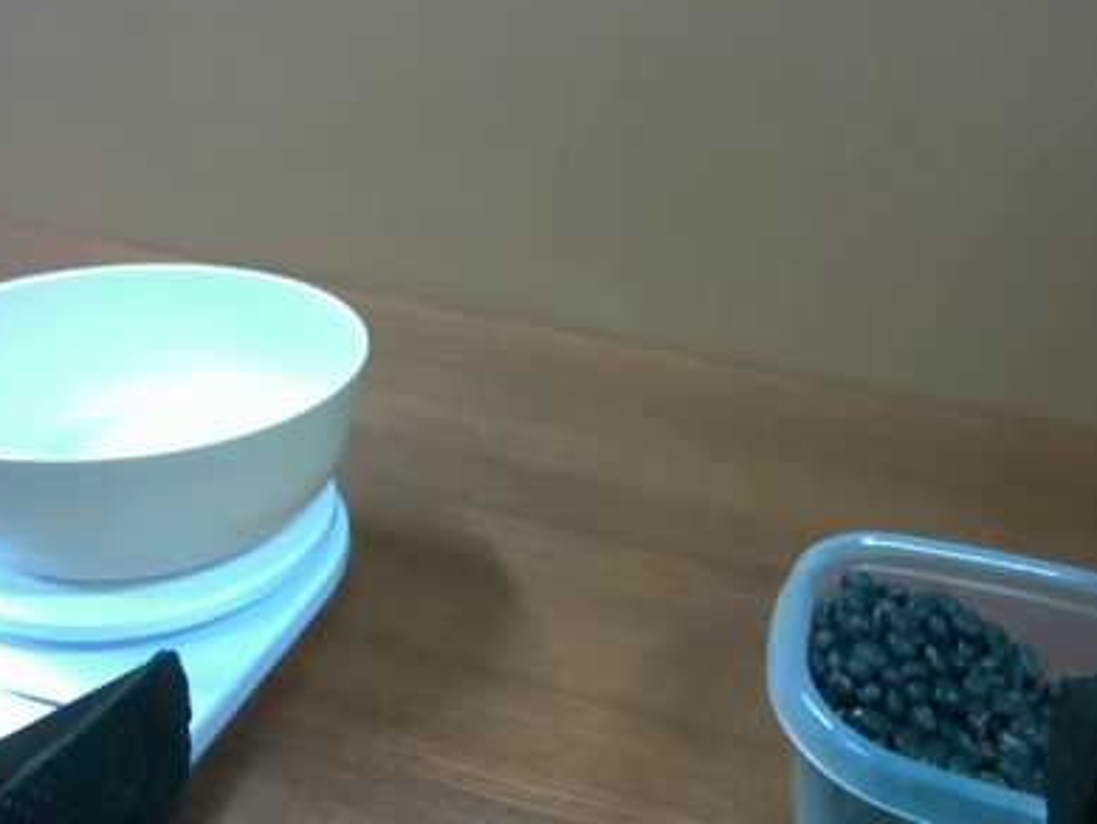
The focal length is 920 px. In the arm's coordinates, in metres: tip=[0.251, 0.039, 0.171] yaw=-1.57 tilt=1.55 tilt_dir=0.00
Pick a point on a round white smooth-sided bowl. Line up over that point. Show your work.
Round white smooth-sided bowl: at (108, 407)
Going straight down, the gripper lands: below the image
Gap right in the image ~ -0.217 m
Gap up in the image ~ 0.279 m
Image right, in the arm's axes = (cos(yaw), sin(yaw)) = (cos(-1.57), sin(-1.57)) = (0.001, -1.000)
Image up, in the arm's axes = (-sin(yaw), cos(yaw)) = (1.000, 0.001)
Move = gap right * image right + gap up * image up = -0.217 * (0.001, -1.000) + 0.279 * (1.000, 0.001) = (0.279, 0.217) m
New position = tip + move = (0.251, 0.039) + (0.279, 0.217) = (0.530, 0.256) m
Distance to move = sqrt(0.279**2 + 0.217**2) = 0.353 m
Lined up already (within 0.02 m)? 0.353 >= 0.02, so no
